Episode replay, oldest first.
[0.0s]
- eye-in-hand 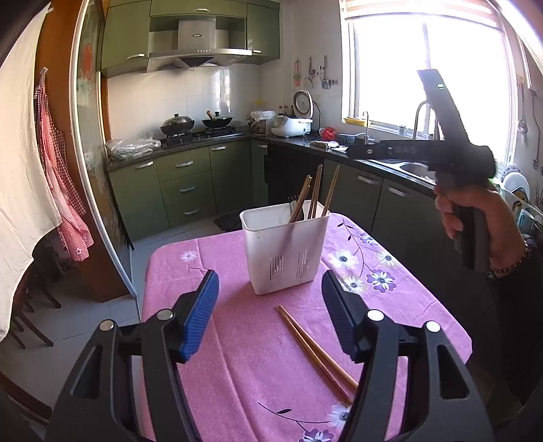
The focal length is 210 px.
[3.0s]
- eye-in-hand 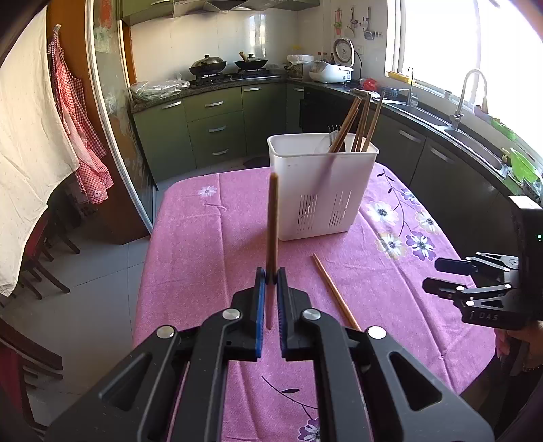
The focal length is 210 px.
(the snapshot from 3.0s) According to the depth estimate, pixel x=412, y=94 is 36.2 in from the camera.
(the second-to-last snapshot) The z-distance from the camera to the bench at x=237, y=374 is 9.8 in.
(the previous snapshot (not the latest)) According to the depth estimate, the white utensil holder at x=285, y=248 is 13.3 in from the camera.
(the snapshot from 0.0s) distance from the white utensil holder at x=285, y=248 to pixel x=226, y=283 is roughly 6.3 in
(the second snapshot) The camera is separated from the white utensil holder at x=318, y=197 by 10.8 in.
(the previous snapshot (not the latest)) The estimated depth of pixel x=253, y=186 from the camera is 80.0 in.
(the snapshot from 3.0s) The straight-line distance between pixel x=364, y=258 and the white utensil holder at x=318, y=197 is 5.1 in.
